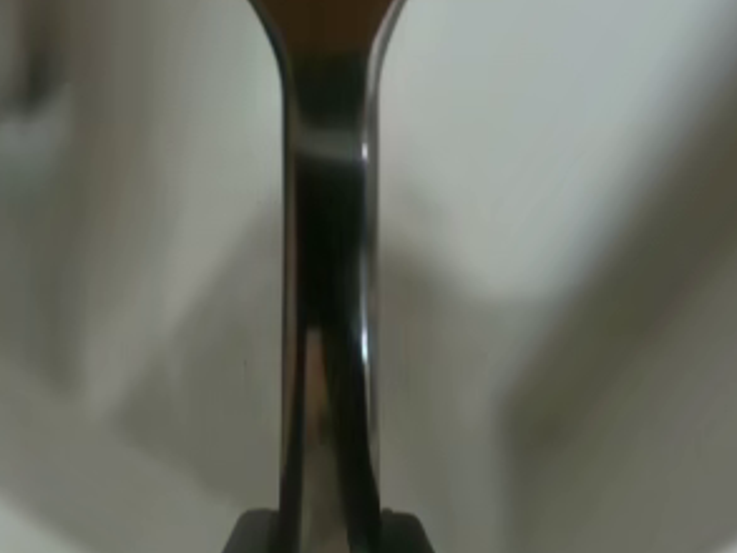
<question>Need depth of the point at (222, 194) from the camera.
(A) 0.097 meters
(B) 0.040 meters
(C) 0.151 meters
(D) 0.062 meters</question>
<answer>C</answer>
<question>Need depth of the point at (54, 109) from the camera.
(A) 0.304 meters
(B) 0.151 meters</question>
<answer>B</answer>
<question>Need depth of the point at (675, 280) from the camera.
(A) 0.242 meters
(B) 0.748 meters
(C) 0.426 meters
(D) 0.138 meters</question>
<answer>D</answer>
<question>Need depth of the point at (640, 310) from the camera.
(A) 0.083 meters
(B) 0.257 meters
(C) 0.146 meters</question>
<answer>C</answer>
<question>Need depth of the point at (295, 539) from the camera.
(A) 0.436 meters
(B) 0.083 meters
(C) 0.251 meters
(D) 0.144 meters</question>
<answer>B</answer>
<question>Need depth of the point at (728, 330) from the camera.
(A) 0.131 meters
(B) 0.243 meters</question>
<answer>A</answer>
